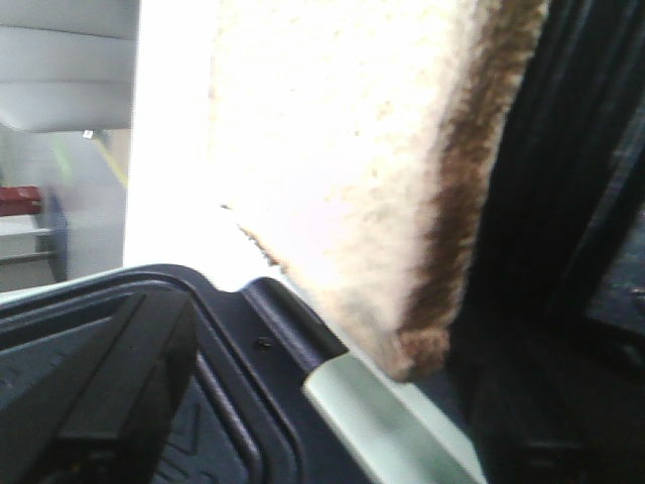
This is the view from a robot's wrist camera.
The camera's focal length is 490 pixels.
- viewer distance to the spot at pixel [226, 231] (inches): 13.9
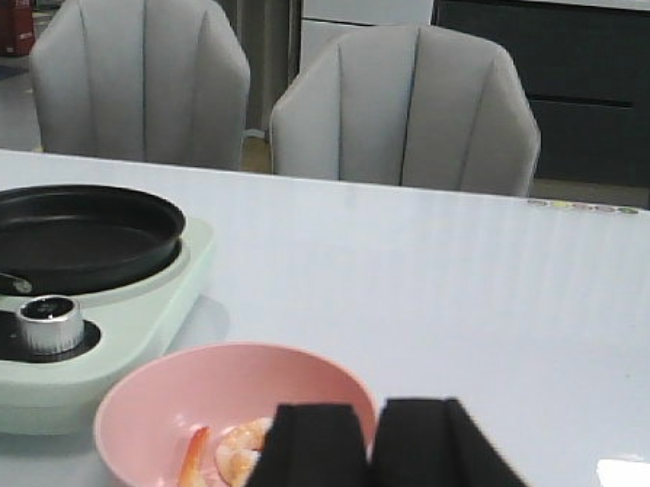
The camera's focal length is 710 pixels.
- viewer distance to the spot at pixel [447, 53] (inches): 52.0
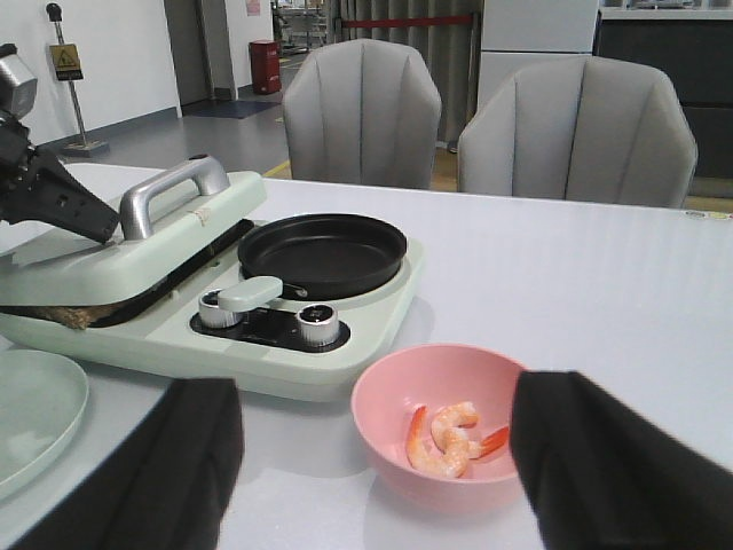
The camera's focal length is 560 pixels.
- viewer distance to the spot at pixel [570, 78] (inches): 50.0
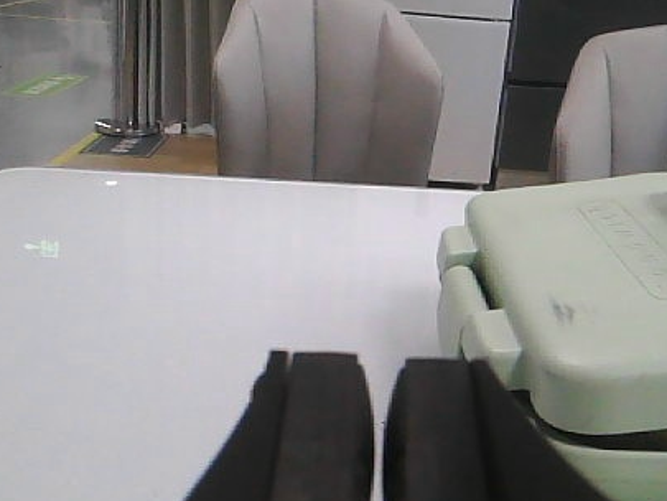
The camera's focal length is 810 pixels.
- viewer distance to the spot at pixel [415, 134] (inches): 67.1
